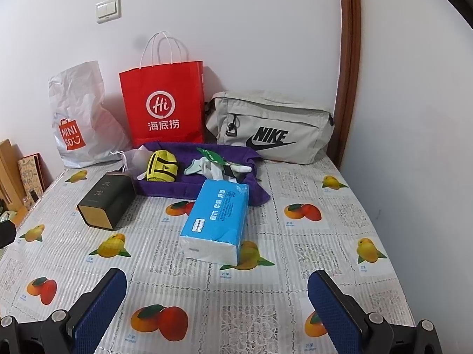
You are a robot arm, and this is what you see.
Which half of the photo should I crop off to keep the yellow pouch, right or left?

right

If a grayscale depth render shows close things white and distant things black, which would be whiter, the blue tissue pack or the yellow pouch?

the blue tissue pack

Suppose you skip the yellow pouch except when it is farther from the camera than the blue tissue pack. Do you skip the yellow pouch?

no

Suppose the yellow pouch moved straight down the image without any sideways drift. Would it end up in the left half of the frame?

yes

